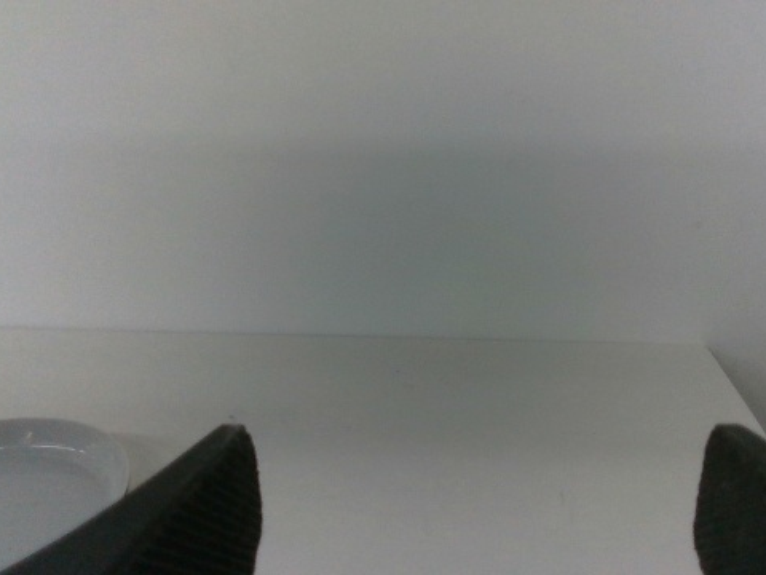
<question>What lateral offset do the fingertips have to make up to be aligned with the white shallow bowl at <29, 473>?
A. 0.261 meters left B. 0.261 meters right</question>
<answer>A</answer>
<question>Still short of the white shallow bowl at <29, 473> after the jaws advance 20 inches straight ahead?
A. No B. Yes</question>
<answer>A</answer>
